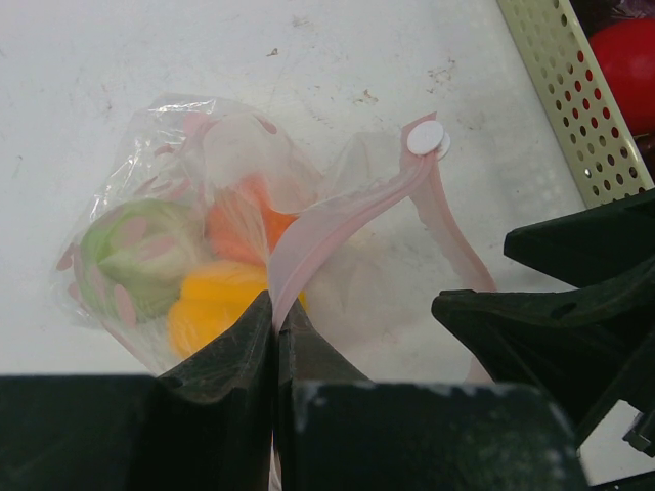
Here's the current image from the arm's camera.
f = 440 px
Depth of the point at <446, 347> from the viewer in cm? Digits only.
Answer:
36.1
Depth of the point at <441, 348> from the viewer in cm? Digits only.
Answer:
36.1
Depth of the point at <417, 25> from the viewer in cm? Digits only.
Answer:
40.5
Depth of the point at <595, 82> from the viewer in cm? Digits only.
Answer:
31.2
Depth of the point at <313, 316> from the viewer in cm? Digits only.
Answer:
36.7
